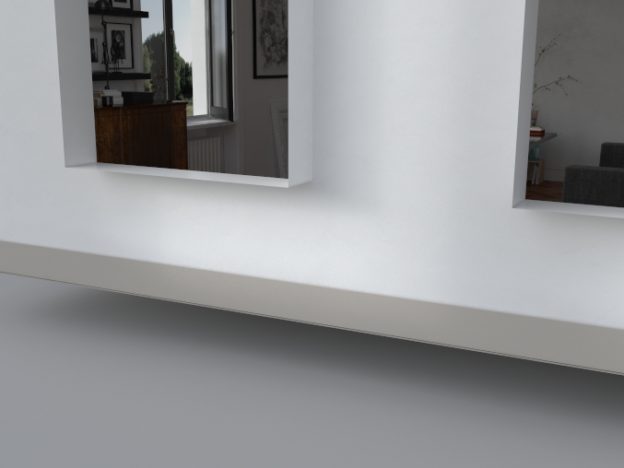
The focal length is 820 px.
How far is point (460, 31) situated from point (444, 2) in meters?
0.18

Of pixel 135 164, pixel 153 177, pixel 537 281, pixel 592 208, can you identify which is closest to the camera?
pixel 592 208

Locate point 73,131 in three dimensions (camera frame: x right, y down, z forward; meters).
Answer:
(-1.54, -0.66, 5.39)

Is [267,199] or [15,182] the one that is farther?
[15,182]

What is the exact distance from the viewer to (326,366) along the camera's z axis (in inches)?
213

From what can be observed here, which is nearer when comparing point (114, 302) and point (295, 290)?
point (295, 290)

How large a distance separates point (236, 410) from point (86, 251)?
181 cm

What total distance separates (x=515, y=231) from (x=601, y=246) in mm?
454

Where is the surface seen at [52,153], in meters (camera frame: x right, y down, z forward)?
(-1.80, -0.56, 5.79)

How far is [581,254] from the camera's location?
4251 millimetres

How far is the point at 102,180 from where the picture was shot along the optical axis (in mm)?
5625

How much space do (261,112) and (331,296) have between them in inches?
192

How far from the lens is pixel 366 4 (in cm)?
454

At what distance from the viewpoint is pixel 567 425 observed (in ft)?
14.9

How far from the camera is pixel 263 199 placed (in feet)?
16.7

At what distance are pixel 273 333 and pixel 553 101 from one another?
6419mm

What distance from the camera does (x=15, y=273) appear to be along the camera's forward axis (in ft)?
20.3

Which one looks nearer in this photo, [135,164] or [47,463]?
[47,463]

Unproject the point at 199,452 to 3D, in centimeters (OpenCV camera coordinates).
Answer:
(-58, 113, 424)

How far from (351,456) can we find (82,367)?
2.11m

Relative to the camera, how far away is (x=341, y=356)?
5.61m

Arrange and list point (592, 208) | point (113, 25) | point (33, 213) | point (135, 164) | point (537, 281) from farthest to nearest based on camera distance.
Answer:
point (113, 25)
point (135, 164)
point (33, 213)
point (537, 281)
point (592, 208)

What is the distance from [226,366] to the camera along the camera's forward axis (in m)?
5.42
